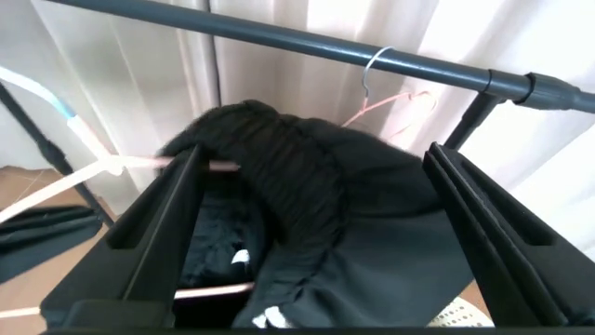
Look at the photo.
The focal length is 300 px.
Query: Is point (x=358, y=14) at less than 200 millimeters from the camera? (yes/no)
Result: No
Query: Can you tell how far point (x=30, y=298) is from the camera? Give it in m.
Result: 1.069 meters
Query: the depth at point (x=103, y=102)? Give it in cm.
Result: 73.7 centimeters
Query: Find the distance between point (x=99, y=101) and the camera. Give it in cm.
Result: 73.1 centimeters
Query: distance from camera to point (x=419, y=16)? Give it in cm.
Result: 49.6 centimeters
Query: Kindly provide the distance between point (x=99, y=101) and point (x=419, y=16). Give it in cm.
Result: 74.1 centimeters
